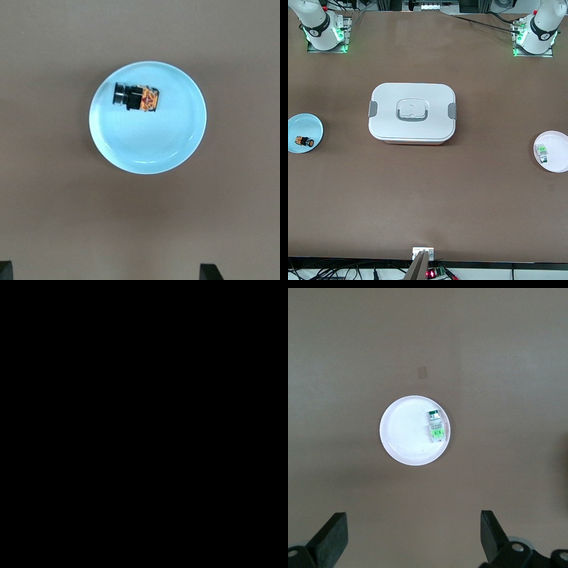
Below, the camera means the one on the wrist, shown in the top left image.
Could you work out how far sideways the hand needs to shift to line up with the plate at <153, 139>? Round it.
Around 5 cm right.

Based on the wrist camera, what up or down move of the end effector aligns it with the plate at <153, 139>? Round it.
Nudge it 4 cm up.

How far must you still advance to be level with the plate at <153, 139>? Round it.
That'd be 38 cm.

